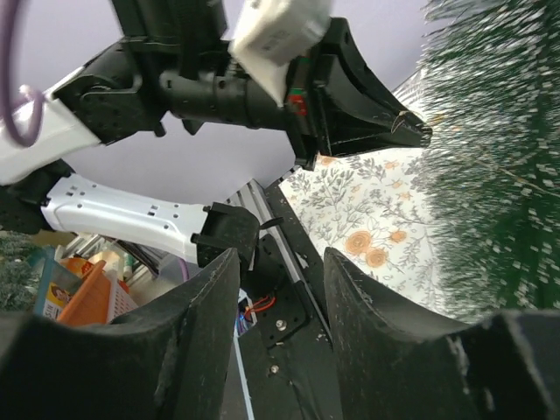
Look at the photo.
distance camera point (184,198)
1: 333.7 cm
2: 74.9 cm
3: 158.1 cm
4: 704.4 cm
2
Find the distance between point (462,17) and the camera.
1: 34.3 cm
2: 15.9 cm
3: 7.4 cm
2
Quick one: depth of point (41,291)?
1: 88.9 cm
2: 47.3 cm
2
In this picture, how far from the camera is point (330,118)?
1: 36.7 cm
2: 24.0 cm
2
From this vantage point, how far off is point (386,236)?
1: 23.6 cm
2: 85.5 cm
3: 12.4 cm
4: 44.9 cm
4
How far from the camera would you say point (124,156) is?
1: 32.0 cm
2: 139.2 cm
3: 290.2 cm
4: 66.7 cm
4
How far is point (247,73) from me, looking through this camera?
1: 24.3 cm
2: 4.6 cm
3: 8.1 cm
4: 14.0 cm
1
